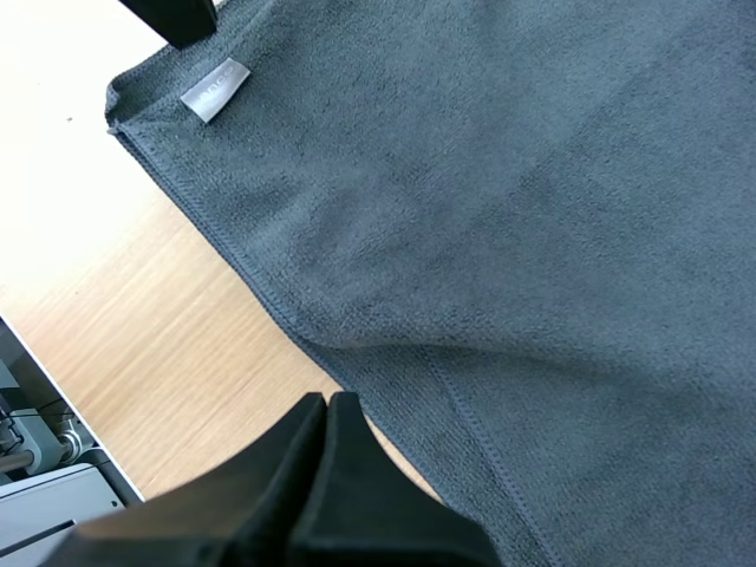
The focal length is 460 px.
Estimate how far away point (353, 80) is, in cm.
22.1
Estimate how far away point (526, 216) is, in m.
0.203
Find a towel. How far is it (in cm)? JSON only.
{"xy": [532, 176], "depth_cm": 20.5}
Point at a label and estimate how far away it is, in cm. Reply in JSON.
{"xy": [214, 91], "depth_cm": 22.2}
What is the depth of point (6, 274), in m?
0.226
